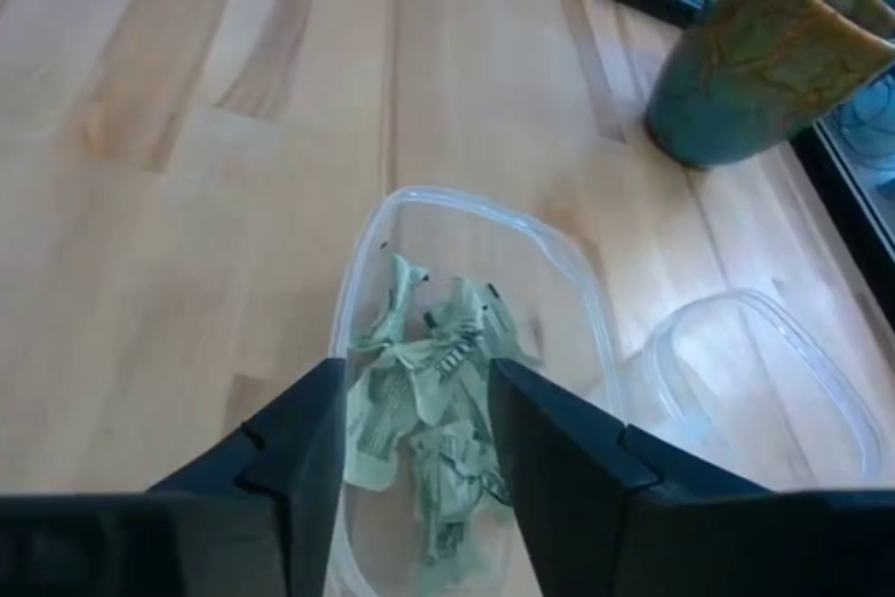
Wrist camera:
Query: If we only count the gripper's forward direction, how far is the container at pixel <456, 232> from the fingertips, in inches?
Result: Approx. 6.3 inches.
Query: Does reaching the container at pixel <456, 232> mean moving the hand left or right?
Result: Right.
